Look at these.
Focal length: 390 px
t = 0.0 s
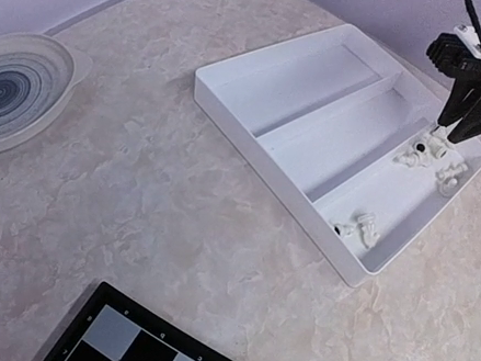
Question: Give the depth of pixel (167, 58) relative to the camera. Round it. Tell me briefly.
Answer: The distance between the lens and pixel (167, 58) is 45 cm.

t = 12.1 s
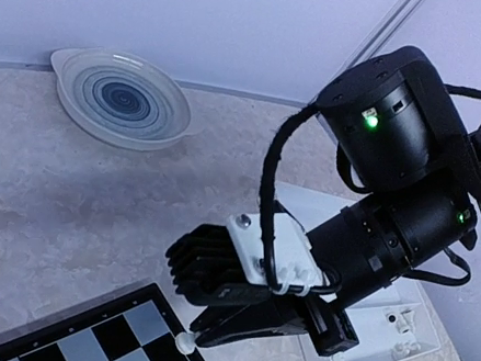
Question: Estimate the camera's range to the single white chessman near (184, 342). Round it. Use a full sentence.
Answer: The range from the camera to the single white chessman near (184, 342) is 26 cm.

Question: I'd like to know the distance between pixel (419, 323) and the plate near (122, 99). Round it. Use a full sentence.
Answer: Between pixel (419, 323) and the plate near (122, 99), the distance is 55 cm.

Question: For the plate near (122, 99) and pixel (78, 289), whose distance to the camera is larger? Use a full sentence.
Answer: Of the plate near (122, 99) and pixel (78, 289), the camera is farther from the plate near (122, 99).

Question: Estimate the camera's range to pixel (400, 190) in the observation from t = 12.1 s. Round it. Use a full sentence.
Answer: From the lens, pixel (400, 190) in the observation from t = 12.1 s is about 22 cm away.

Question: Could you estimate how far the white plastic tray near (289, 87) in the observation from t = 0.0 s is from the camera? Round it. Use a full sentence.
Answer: Relative to the camera, the white plastic tray near (289, 87) in the observation from t = 0.0 s sits at a depth of 45 cm.

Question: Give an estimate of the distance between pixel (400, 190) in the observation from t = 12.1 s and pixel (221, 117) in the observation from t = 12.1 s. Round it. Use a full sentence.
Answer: Going straight from pixel (400, 190) in the observation from t = 12.1 s to pixel (221, 117) in the observation from t = 12.1 s covers 43 cm.

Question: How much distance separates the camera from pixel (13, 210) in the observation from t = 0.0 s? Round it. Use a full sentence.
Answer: Pixel (13, 210) in the observation from t = 0.0 s sits 31 cm from the camera.

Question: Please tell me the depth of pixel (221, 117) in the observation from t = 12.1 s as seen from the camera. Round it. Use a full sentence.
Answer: Pixel (221, 117) in the observation from t = 12.1 s has a depth from the camera of 61 cm.

